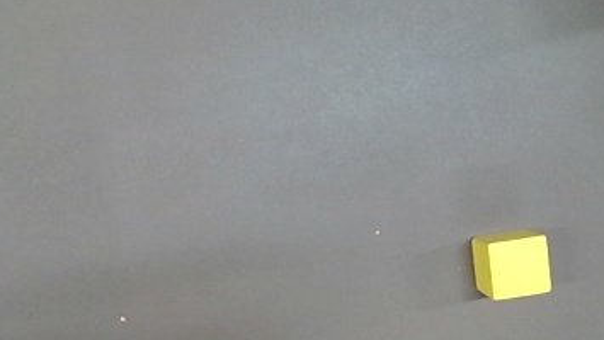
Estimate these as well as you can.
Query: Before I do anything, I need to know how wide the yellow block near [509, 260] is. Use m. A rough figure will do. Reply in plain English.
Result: The yellow block near [509, 260] is roughly 0.06 metres across.
